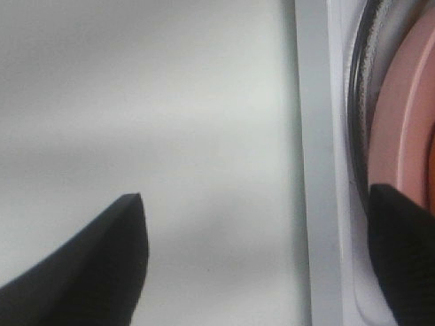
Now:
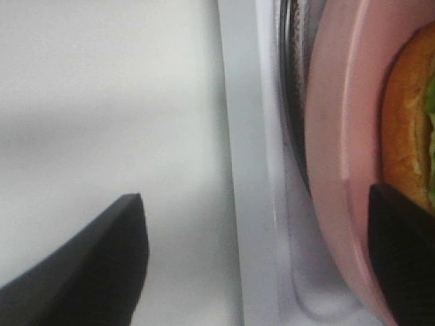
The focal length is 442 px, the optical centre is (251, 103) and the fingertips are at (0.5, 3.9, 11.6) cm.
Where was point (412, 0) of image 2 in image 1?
out of view
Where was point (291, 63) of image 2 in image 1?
[356, 121]
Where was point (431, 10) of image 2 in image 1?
out of view
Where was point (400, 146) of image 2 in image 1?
out of view
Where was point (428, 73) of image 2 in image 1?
out of view
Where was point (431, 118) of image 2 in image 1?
out of view
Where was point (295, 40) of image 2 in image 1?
[360, 104]
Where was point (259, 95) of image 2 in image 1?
[330, 144]
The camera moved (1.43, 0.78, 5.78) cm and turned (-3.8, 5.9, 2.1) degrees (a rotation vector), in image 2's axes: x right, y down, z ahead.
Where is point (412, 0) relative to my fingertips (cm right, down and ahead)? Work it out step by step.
In image 1: out of view, so can't triangulate
Depth by eye ≈ 19.7 cm
Right of the camera = (x - centre x) × depth / focal length = (412 - 251) × 19.7 / 442 = 7.2 cm
Down from the camera = (y - centre y) × depth / focal length = (0 - 103) × 19.7 / 442 = -4.6 cm
From the fingertips = (right, down, depth) - fingertips = (7.2, -4.6, 19.7) - (0.5, 3.9, 11.6) = (6.7, -8.5, 8.1) cm
Would closing now pinch that exact spot? no
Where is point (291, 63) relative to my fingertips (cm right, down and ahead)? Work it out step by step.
In image 1: (356, 121)
Lens distortion: small
With the camera's turn undone = (356, 121) rotated by (3.8, -5.9, -2.1) degrees = (309, 89)
Disparity in y = 89 - 63 = 26 px
Pixels from centre = 89 - 103 = -14 px
Depth = (focal length × move down - pixels from centre × move ahead) / disparity = (442 × 0.78 - (-14) × 5.78) / 26 = (344.76 - (-80.92)) / 26 = 425.68 / 26 = 16.4 cm
Right of the camera = (x - centre x) × depth / focal length = (291 - 251) × 16.4 / 442 = 1.5 cm
Down from the camera = (y - centre y) × depth / focal length = (63 - 103) × 16.4 / 442 = -1.5 cm
From the fingertips = (right, down, depth) - fingertips = (1.5, -1.5, 16.4) - (0.5, 3.9, 11.6) = (1.0, -5.4, 4.8) cm
Would closing now pinch that exact spot? no
